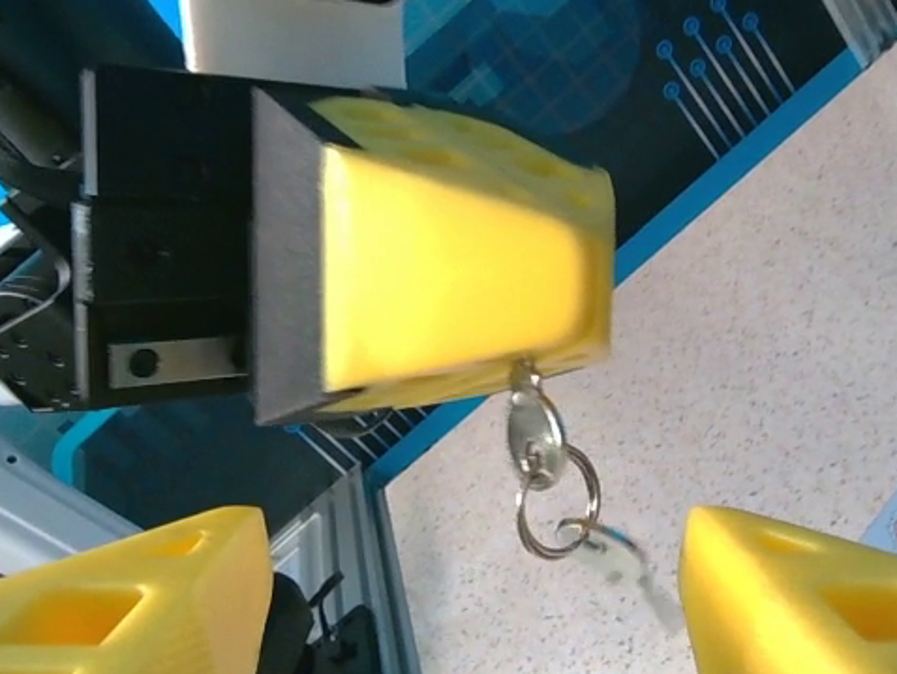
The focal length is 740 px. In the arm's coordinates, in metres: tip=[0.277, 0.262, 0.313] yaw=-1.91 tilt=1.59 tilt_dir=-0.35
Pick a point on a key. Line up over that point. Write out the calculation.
Key: at (533, 436)
Going straight down, the gripper lands: below the image
Gap right in the image ≈ 0.010 m
Gap up in the image ≈ 0.014 m
Image right, in the arm's axes = (cos(yaw), sin(yaw)) = (cos(-1.91), sin(-1.91)) = (-0.333, -0.943)
Image up, in the arm's axes = (-sin(yaw), cos(yaw)) = (0.943, -0.333)
Move = gap right × image right + gap up × image up = 0.010 × (-0.333, -0.943) + 0.014 × (0.943, -0.333) = (0.010, -0.014) m
Target = tip + move = (0.277, 0.262) + (0.010, -0.014) = (0.287, 0.248) m
Distance to move = √(0.010² + (-0.014)²) = 0.017 m
Already lined up (within 0.02 m)? 0.017 < 0.02, so yes
